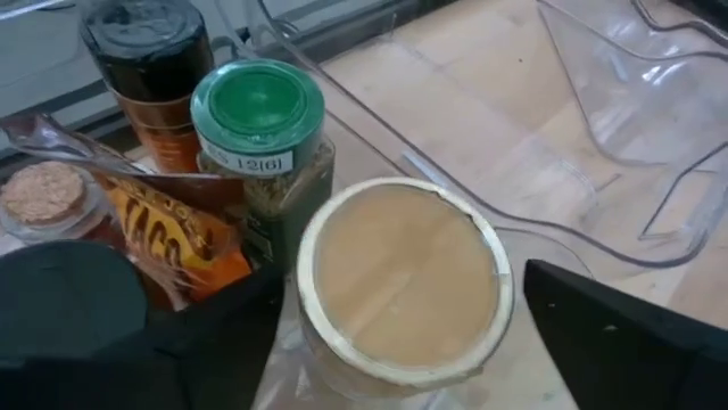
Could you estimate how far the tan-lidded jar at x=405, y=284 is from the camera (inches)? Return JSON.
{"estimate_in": 4.0}
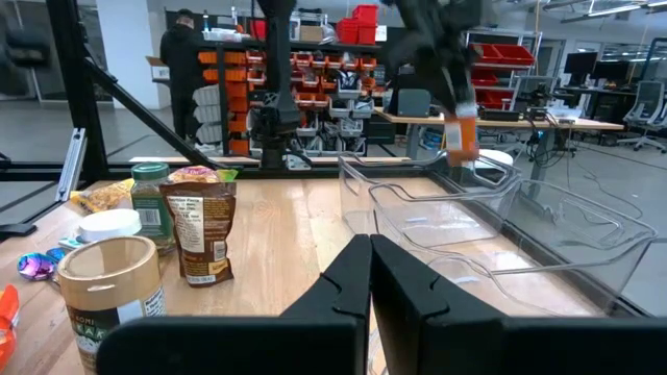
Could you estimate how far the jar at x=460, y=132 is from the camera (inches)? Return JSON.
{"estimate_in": 18.7}
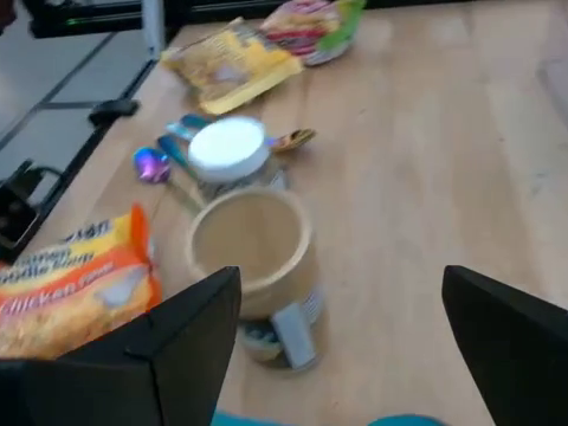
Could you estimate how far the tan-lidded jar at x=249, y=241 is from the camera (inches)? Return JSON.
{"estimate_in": 7.5}
